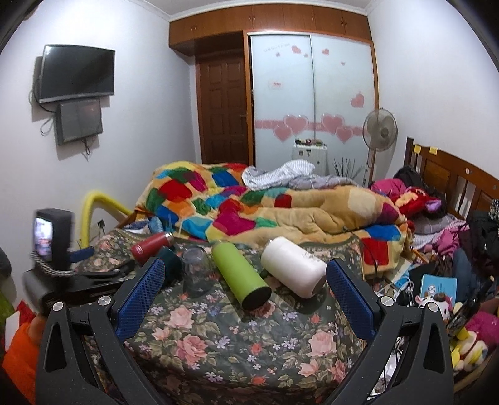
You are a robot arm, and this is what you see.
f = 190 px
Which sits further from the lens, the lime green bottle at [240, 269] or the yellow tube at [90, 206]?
yellow tube
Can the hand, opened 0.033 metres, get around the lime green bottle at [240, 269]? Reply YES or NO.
NO.
